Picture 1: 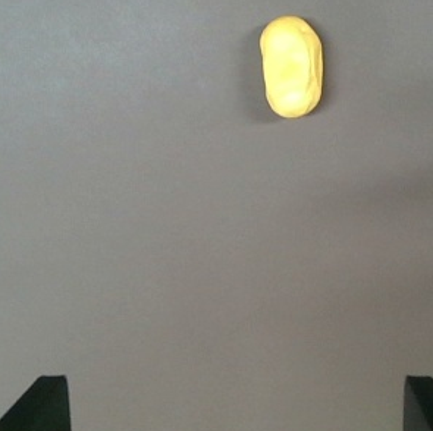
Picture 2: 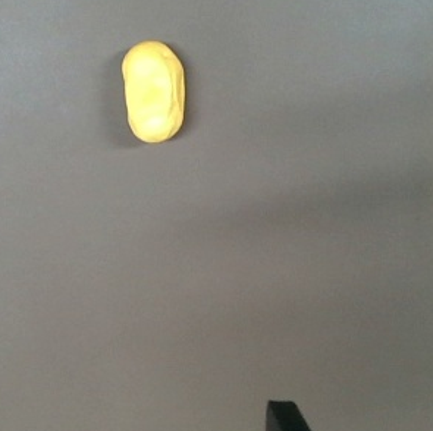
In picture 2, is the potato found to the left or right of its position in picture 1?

left

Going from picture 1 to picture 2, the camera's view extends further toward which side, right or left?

right

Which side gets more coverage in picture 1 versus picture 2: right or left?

left

